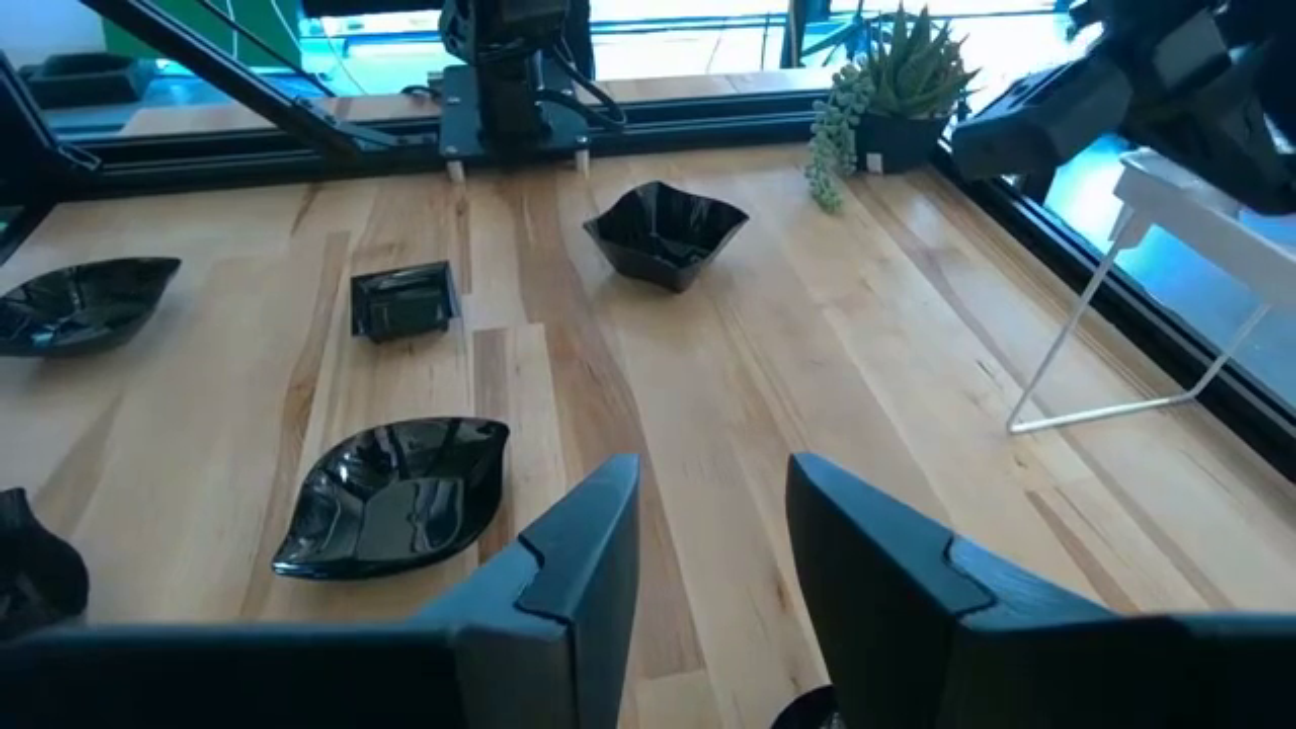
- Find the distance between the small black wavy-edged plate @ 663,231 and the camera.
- 47.9 cm
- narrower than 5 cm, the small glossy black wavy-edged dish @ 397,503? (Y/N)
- N
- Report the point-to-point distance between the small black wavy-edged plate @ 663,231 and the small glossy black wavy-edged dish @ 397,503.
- 26.7 cm
